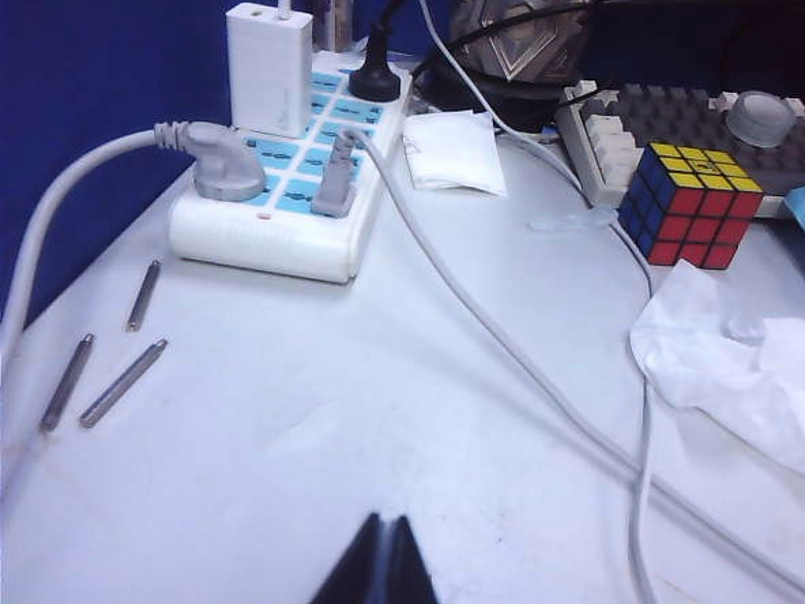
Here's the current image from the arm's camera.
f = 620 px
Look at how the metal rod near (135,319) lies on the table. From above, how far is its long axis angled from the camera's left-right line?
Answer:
About 86 degrees
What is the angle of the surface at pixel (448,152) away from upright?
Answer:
About 87 degrees
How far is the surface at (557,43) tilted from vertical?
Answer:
About 3 degrees
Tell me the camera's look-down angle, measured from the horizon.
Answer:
About 39 degrees
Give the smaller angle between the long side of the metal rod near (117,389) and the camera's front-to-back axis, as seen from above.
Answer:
About 14 degrees
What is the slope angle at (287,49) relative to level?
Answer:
About 86 degrees
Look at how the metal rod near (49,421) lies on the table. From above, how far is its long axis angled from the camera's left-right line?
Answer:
About 87 degrees
